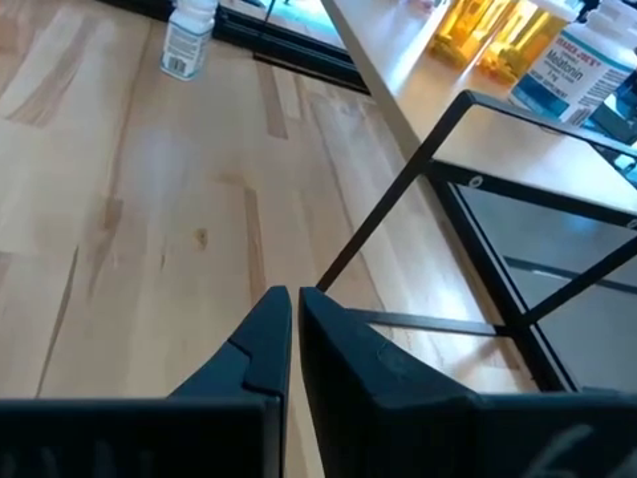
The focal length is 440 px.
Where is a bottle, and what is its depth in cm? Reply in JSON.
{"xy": [191, 19], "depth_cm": 42.8}
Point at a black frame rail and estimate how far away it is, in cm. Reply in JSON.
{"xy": [551, 376], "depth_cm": 33.7}
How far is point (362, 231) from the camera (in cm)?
25.4
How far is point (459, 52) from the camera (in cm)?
35.0
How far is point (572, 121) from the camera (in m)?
0.306
